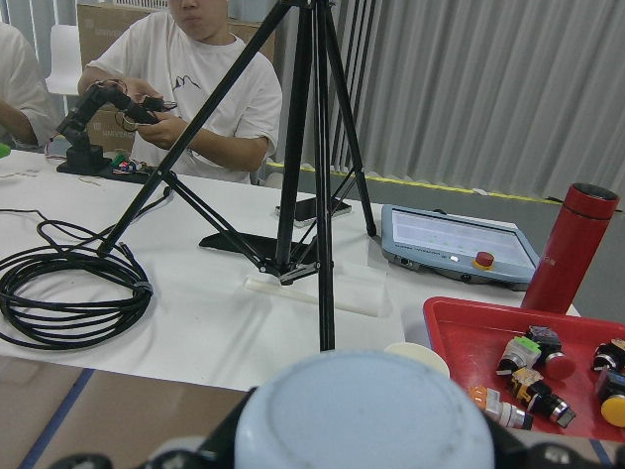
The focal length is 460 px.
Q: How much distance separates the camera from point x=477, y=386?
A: It's roughly 22.3 inches from the lens.
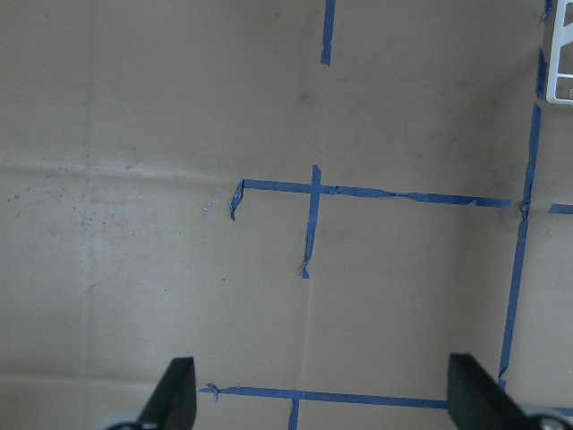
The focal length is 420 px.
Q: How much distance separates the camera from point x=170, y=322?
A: It's roughly 18.8 inches from the lens.
